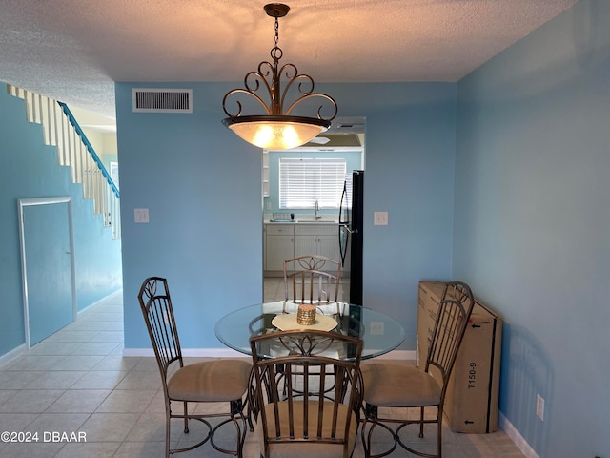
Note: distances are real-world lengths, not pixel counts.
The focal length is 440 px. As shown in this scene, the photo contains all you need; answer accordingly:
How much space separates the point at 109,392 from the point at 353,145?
4.98 m

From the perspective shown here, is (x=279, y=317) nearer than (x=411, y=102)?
Yes

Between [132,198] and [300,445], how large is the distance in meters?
2.66

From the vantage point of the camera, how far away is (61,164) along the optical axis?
4.57 metres

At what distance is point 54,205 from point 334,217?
423cm

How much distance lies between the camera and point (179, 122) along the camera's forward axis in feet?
12.1

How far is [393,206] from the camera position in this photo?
12.2ft

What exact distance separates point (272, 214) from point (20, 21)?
5391 mm

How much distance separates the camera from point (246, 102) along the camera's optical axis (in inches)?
143

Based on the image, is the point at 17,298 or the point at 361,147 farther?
the point at 361,147

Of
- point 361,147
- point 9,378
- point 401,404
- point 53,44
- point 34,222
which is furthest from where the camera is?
point 361,147

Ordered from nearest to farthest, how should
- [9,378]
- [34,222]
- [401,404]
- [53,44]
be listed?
[401,404], [53,44], [9,378], [34,222]

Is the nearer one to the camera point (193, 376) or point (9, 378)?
point (193, 376)

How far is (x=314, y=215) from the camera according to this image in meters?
7.46

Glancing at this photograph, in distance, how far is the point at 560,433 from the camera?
2068 mm

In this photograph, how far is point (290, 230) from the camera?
6809mm

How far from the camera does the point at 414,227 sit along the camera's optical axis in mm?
3727

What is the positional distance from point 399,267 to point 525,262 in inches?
56.2

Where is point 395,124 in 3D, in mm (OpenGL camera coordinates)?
(742, 859, -3654)

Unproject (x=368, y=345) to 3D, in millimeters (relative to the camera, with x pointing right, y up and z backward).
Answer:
(318, -585, -2225)

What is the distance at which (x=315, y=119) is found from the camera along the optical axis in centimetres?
195

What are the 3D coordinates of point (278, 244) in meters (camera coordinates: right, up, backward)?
(-0.40, -0.24, -6.84)

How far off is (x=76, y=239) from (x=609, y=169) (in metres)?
5.01
